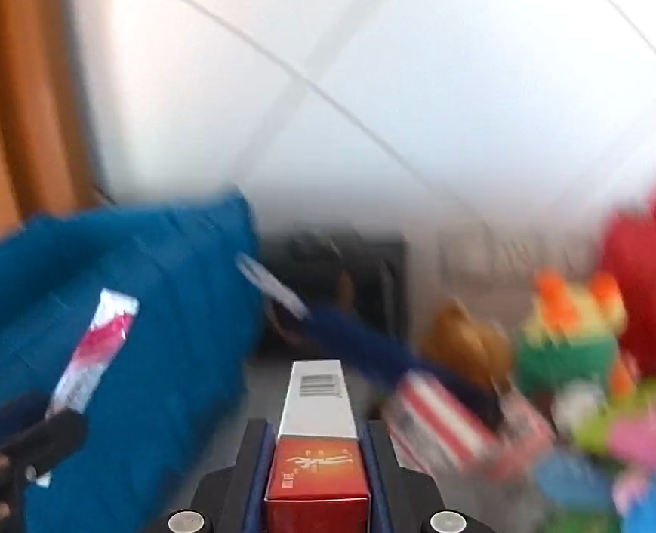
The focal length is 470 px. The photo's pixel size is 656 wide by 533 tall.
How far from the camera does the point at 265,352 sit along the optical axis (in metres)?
0.74

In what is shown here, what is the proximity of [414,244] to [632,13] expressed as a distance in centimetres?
51.3

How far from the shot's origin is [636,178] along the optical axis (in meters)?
0.59

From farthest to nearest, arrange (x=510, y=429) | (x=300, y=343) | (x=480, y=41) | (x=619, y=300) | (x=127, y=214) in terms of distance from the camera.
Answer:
(x=300, y=343), (x=127, y=214), (x=480, y=41), (x=619, y=300), (x=510, y=429)

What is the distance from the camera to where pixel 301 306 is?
0.55m

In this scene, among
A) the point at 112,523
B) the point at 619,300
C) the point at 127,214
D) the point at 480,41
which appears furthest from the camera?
the point at 127,214

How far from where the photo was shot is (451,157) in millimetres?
663

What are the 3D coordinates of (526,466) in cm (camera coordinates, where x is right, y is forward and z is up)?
(19.0, 38.2, -18.5)

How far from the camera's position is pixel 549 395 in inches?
17.68

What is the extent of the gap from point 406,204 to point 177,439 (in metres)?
0.47

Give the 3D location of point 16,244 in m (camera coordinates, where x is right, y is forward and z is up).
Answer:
(-0.500, 0.631, 0.048)

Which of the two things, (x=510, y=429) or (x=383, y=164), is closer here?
(x=510, y=429)

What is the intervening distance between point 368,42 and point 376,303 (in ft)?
1.25

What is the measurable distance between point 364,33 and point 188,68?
0.29 m

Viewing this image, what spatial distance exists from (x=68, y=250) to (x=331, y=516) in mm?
771

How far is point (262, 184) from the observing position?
2.468ft

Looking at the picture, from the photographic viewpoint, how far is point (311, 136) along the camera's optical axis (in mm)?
703

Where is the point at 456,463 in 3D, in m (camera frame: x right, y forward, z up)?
(0.116, 0.377, -0.173)

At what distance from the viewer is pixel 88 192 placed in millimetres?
781

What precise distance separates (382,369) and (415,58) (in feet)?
1.42

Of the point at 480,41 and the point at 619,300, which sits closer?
the point at 619,300

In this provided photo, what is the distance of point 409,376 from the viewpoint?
1.661 feet

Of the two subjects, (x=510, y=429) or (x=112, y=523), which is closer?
(x=112, y=523)
